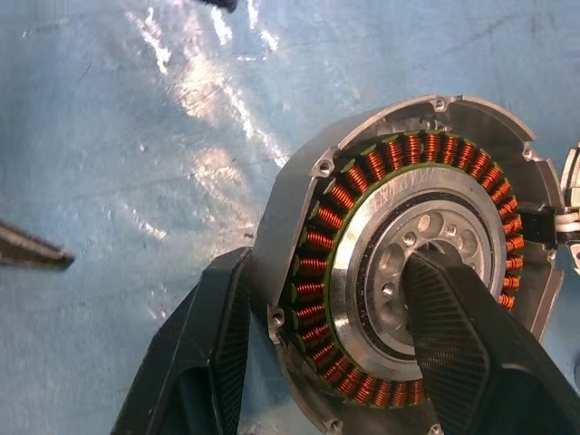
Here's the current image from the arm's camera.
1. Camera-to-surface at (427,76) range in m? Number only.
0.149
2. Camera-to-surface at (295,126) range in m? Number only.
0.128
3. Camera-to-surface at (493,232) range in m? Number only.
0.110
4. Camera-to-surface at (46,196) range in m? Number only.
0.108
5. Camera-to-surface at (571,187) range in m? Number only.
0.107
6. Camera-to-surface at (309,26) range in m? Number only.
0.138
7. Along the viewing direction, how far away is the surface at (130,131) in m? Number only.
0.117
